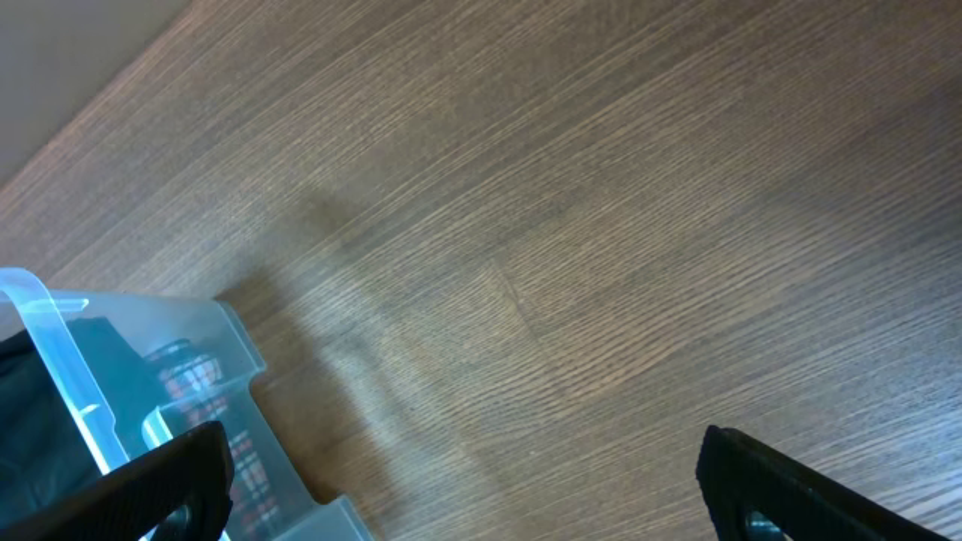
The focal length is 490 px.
Query: I need the approach-axis distance from the fingertips to the container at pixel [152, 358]. Reply in plain English.
Result: 162 mm.
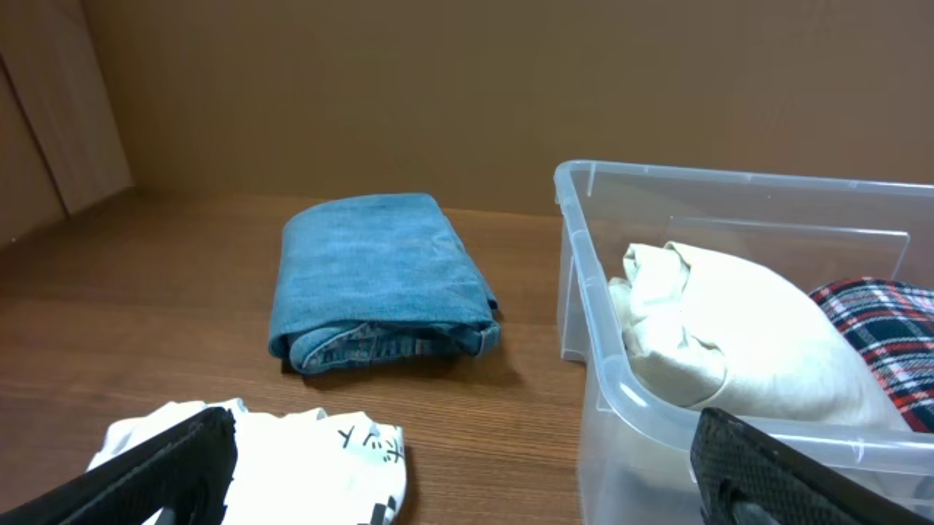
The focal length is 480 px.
Query: I need the approach-axis distance from the fingertips to the white garment at pixel [318, 473]. Reply in plain English.
Result: 100 mm.
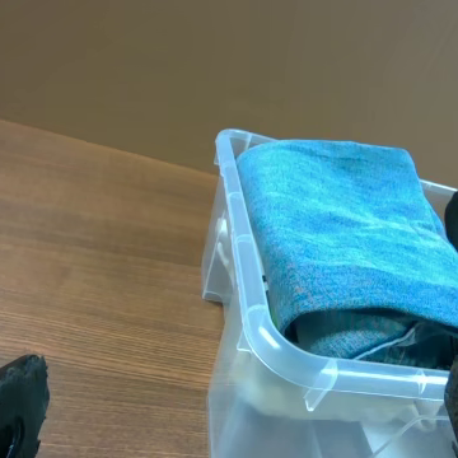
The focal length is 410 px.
Query: I need the approach-axis distance from the fingertips to the blue cloth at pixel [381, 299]. Reply in plain English.
Result: 103 mm.
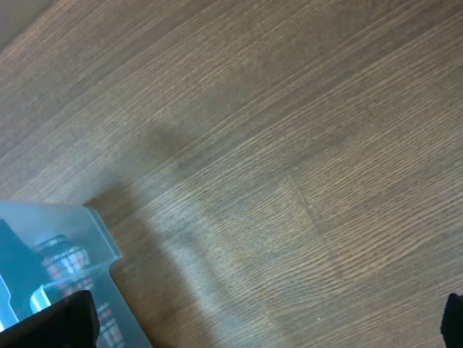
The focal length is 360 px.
Query: I need the approach-axis distance from the fingertips to the container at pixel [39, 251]. Reply in plain English.
Result: 167 mm.
